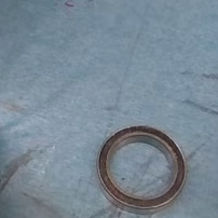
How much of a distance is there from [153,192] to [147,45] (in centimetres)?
4.3

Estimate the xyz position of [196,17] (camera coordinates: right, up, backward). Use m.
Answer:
(0.026, 0.027, -0.129)

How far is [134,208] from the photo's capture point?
99mm

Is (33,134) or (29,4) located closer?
(33,134)

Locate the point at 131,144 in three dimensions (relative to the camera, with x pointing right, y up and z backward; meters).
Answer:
(0.005, -0.009, -0.106)

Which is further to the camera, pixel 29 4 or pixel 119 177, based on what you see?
pixel 29 4

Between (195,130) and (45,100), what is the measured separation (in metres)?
0.04

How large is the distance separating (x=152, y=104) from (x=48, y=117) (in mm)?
27

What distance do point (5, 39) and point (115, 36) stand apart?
0.103 feet

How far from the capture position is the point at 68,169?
0.333 feet

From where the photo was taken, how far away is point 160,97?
114 mm

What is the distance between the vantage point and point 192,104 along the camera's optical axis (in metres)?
0.11

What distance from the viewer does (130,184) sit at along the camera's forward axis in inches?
3.98

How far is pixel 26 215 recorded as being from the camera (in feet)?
0.31

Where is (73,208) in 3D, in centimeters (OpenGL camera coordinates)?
(-0.8, -2.2, -9.7)

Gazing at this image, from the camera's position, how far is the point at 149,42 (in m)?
0.12

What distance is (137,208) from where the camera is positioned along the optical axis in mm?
99

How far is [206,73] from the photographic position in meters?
0.12
